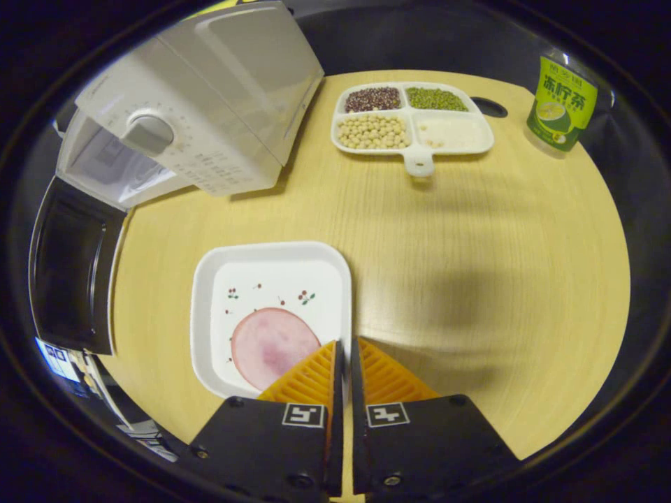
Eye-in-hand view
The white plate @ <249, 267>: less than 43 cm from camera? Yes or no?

Yes.

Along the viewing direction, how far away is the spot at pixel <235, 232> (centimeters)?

22.1

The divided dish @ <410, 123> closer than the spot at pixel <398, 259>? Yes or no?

No.

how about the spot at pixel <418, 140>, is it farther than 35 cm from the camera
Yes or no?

No.

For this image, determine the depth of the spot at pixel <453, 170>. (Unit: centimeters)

16.8

